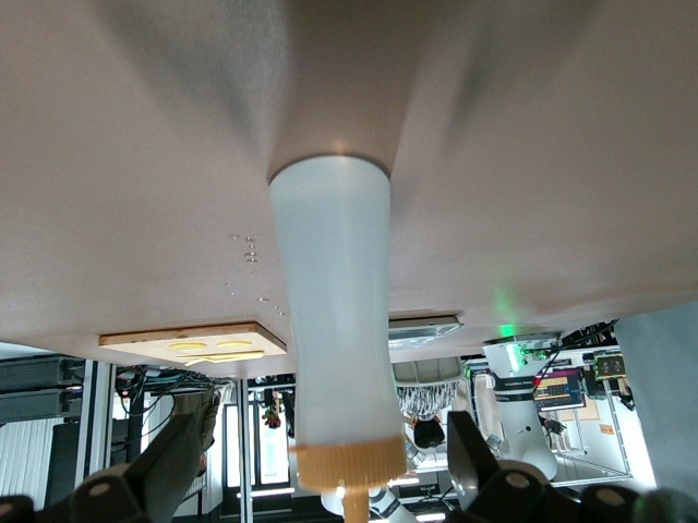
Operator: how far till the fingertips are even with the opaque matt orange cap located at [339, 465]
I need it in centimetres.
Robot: 1.4 cm
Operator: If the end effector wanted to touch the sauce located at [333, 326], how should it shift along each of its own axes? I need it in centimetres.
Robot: 0.2 cm to the right; 2.6 cm up; 3.9 cm forward
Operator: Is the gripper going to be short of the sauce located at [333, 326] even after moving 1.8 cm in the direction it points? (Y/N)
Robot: Y
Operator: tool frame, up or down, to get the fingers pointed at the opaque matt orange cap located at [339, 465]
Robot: down
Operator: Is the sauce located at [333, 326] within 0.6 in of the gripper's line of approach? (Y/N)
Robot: N
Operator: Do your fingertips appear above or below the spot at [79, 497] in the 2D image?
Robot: above
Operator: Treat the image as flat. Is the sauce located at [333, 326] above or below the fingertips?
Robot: above
